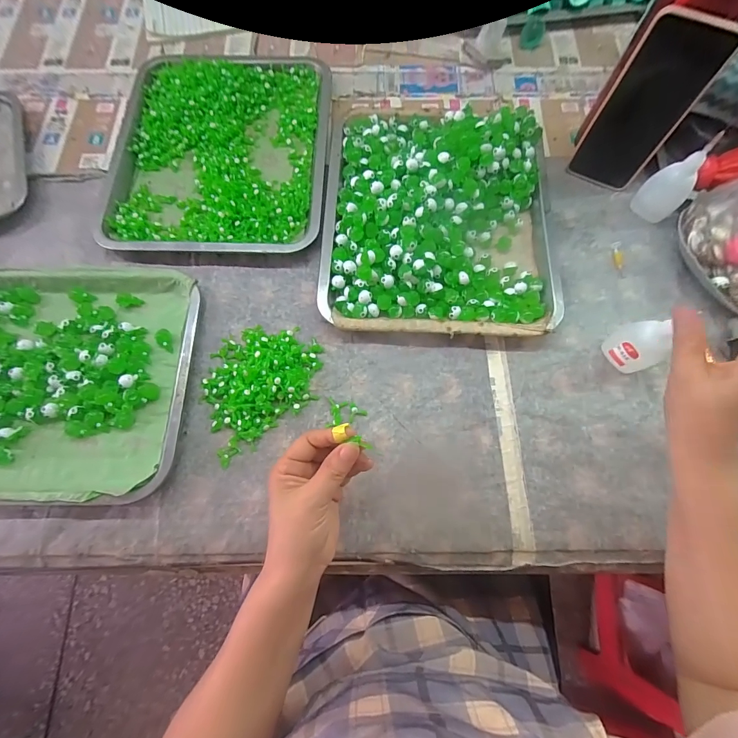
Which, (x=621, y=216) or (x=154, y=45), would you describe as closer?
(x=621, y=216)

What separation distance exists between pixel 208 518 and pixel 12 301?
322 millimetres

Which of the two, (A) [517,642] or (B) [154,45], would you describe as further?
(B) [154,45]

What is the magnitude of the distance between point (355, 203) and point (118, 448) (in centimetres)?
35.8

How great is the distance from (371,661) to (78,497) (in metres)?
0.309

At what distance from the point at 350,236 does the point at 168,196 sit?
24.0 centimetres

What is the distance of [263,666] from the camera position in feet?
0.907

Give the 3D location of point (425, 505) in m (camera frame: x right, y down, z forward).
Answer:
(0.053, 0.130, 0.349)

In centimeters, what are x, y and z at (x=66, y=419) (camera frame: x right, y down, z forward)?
(-29.9, 5.0, 36.3)

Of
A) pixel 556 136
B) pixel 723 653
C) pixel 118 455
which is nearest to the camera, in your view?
pixel 723 653

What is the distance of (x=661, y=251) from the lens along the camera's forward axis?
1.399 feet

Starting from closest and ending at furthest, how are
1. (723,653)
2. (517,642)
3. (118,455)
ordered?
(723,653)
(118,455)
(517,642)

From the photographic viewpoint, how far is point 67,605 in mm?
977

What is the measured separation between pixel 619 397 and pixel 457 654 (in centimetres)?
29.5

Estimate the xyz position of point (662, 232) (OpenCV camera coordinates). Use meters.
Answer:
(0.348, -0.162, 0.436)

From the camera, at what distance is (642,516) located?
34.5 centimetres

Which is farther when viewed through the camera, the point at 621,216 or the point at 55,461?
the point at 621,216

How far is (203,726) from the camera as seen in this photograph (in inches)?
10.51

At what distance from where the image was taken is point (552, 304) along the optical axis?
39.1 cm

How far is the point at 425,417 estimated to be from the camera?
376 mm

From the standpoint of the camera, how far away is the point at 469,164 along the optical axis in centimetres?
40.8

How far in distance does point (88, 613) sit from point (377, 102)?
4.396 ft

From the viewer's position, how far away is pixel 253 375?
1.210 ft
